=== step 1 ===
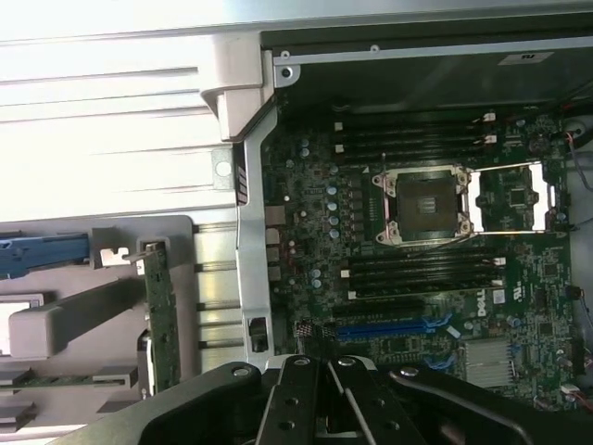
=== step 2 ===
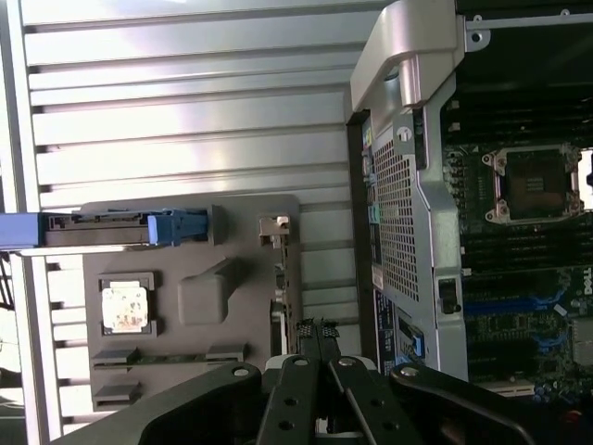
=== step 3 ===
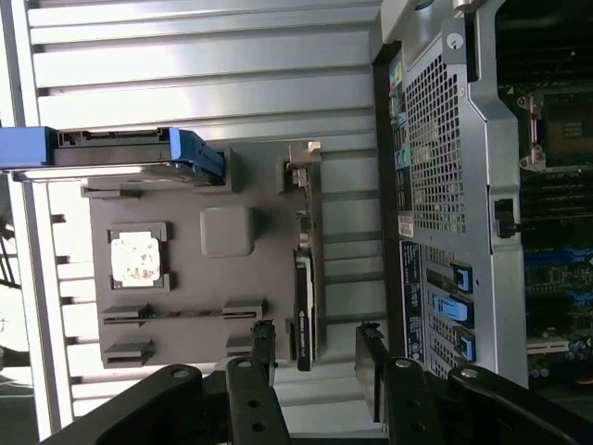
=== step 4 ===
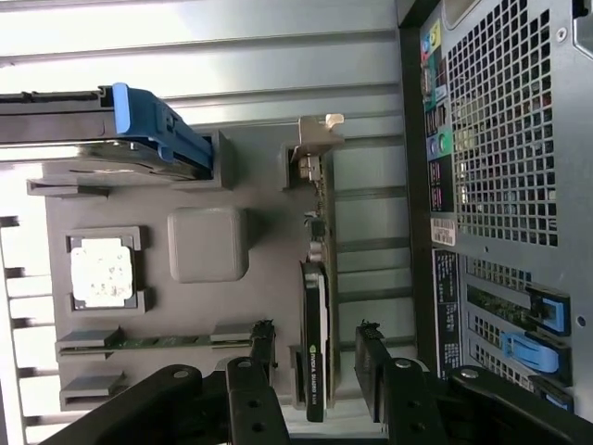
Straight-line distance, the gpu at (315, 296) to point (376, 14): 8.6 in.
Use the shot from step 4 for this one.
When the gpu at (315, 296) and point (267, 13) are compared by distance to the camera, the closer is the gpu at (315, 296).
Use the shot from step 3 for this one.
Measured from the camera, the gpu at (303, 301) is 10.8 in away.
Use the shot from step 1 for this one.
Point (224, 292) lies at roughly 14.7 in from the camera.
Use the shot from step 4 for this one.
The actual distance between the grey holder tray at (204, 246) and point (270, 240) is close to 5.7 in.
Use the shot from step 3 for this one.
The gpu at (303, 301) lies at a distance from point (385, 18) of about 8.9 in.
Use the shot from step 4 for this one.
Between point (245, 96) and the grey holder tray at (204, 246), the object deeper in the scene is point (245, 96).
